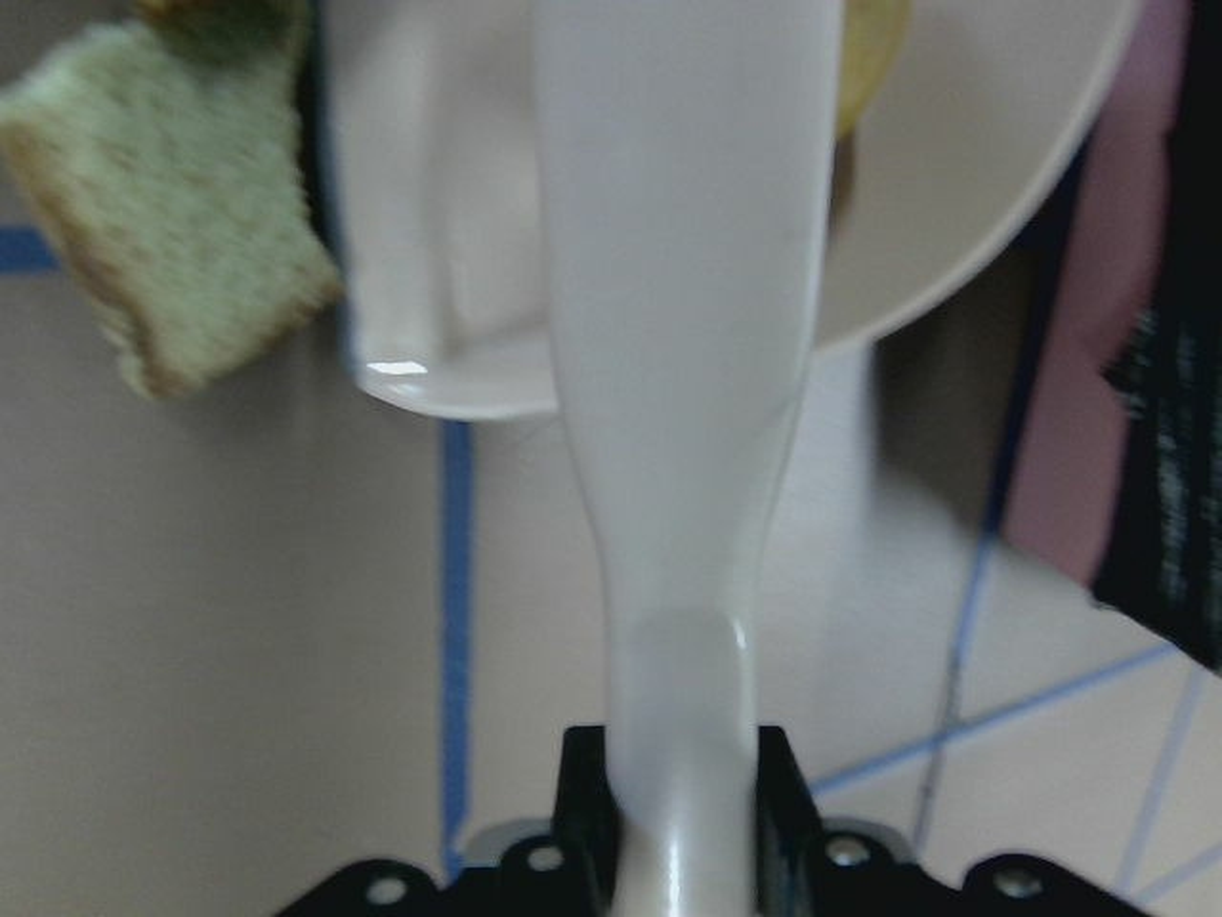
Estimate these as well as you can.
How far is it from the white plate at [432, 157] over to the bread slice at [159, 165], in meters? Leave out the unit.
0.061
